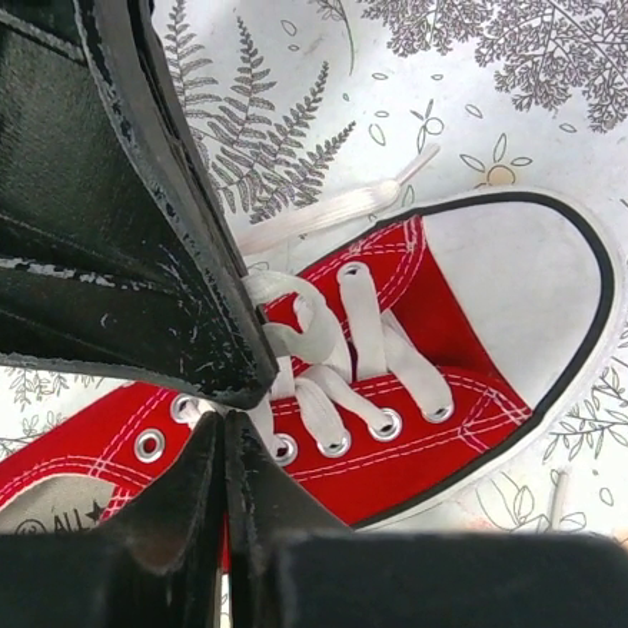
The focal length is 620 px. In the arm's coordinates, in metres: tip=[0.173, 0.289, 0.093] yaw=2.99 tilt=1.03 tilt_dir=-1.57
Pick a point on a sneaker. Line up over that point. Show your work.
Sneaker: at (444, 349)
Spot straight below the gripper: (287, 429)
Offset right in the picture ~ 0.054 m
Offset up in the picture ~ 0.022 m
Picture right, in the arm's axes = (cos(yaw), sin(yaw)) = (cos(2.99), sin(2.99)) = (-0.989, 0.151)
Picture up, in the arm's axes = (-sin(yaw), cos(yaw)) = (-0.151, -0.989)
Move = offset right * picture right + offset up * picture up = 0.054 * (-0.989, 0.151) + 0.022 * (-0.151, -0.989) = (-0.057, -0.014) m
Target = tip + move = (0.173, 0.289) + (-0.057, -0.014) = (0.116, 0.275) m
Length of the move = sqrt((-0.057)**2 + (-0.014)**2) = 0.059 m
Lined up to begin with (within 0.02 m)? 0.059 >= 0.02, so no
